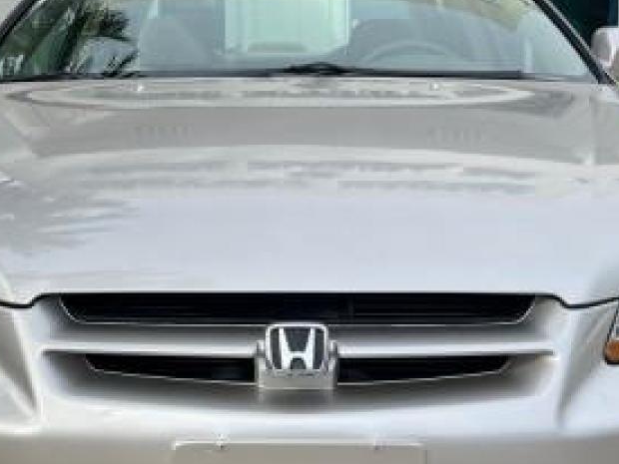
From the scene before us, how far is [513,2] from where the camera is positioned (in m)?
3.43

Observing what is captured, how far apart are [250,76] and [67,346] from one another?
4.39 ft

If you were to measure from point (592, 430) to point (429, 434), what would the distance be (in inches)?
9.9

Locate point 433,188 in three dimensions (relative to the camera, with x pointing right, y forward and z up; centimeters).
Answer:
(22, 204, 8)

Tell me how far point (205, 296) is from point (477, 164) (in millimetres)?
618

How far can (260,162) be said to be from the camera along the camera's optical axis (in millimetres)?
2132

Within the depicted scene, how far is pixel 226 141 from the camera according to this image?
2.26 metres

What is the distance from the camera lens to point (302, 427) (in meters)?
1.76

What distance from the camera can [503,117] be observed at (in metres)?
2.53

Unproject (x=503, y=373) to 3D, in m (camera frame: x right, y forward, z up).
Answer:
(0.30, 1.86, -0.22)

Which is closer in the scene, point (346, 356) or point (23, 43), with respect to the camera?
point (346, 356)

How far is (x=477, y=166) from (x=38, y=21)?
171 centimetres

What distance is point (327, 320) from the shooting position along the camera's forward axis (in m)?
1.84

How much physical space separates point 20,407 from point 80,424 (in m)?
0.11

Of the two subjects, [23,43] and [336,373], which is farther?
[23,43]

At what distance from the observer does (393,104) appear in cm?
263

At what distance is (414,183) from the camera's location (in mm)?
2060

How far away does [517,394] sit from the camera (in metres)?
1.82

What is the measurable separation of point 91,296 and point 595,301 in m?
0.80

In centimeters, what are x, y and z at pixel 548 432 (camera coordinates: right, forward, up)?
(36, 178, -30)
